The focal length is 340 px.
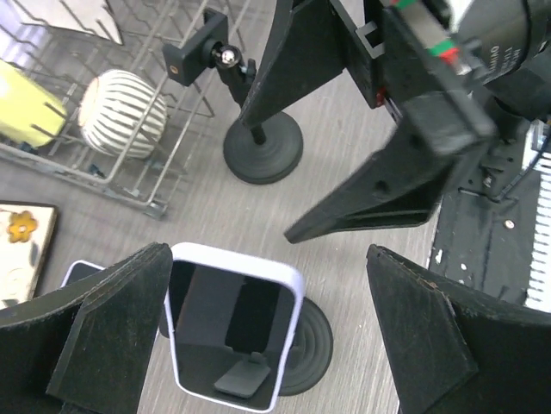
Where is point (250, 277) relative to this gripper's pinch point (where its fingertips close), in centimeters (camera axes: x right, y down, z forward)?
(-1.0, 1.6, 1.8)

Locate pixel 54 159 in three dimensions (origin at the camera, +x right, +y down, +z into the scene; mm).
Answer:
(-336, -74, 508)

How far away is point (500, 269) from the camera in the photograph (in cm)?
37.7

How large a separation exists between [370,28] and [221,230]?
325mm

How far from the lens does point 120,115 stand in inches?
14.25

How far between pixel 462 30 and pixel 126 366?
173 millimetres

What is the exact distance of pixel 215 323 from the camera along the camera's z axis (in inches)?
7.83

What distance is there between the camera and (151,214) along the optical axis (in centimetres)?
42.7

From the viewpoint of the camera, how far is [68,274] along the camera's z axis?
44.7 centimetres

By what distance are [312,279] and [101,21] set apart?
1.544ft

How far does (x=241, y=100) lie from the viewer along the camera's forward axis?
35.5cm

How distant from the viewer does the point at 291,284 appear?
165mm

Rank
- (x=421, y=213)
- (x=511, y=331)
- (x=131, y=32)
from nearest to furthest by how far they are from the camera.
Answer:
(x=511, y=331)
(x=421, y=213)
(x=131, y=32)

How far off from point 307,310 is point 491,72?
0.303 metres

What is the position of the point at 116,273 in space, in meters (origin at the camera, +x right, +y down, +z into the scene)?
(-0.048, 0.020, 0.102)

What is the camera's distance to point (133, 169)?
0.487 meters

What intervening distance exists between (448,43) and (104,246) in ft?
1.543

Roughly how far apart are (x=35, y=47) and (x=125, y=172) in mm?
313

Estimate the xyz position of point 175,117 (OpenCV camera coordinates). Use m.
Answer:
(-0.152, -0.137, 0.506)

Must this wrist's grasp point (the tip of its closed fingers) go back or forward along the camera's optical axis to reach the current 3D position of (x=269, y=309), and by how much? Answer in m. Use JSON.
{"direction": "forward", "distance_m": 0.031}

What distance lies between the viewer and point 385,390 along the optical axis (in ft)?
1.192

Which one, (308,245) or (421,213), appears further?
(308,245)

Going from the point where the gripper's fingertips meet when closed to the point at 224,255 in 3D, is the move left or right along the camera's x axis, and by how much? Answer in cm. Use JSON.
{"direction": "left", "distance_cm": 2.3}

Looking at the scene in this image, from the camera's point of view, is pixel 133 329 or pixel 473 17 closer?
pixel 133 329

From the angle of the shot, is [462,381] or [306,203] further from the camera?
[306,203]

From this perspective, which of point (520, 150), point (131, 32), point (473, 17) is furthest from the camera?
point (131, 32)

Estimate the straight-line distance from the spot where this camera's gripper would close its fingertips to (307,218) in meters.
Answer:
0.042
